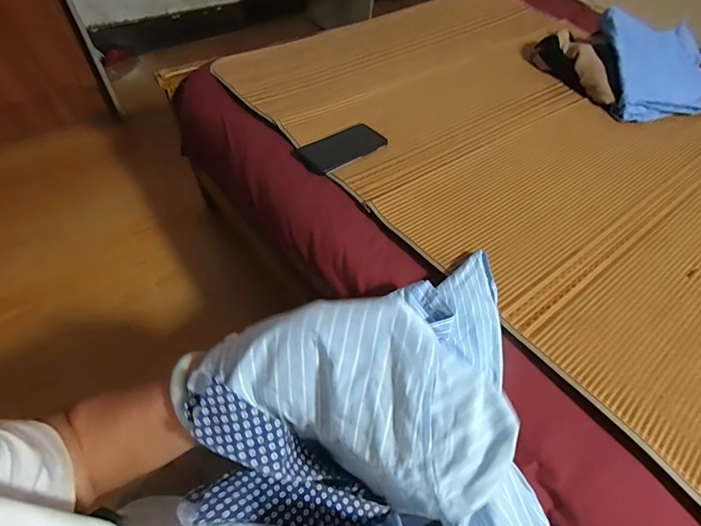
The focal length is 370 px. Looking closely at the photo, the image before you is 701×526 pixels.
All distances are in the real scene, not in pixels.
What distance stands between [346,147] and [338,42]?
37.5 centimetres

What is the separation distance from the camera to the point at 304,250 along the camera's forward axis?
0.581 meters

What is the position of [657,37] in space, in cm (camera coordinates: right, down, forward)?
(69.8, -51.2, 85.0)

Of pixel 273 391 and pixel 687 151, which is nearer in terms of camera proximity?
pixel 273 391

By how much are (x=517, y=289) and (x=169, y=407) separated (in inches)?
17.06

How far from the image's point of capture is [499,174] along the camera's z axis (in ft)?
2.168

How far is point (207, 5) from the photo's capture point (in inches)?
66.80

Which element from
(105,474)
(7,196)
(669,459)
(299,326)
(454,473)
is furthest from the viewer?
(7,196)

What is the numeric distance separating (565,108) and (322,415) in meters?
0.824

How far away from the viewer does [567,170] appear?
671 mm

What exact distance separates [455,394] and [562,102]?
2.650 ft

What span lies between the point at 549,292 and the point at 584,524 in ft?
0.855

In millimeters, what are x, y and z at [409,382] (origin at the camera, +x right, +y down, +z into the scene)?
(39, 79, 247)

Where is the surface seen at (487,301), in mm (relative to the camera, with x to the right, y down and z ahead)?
(170, 48, 464)

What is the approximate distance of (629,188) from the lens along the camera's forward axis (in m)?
0.656

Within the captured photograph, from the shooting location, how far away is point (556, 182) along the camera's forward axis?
0.657 meters

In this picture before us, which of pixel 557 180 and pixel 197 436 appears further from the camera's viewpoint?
pixel 557 180

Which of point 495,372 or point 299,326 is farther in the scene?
point 495,372

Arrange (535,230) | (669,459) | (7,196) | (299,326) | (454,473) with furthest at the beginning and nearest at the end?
(7,196) > (535,230) > (669,459) > (299,326) > (454,473)

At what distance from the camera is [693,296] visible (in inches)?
20.95

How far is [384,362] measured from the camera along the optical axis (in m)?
0.255

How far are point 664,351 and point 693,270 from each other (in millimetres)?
174

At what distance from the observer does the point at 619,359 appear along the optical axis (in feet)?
1.496
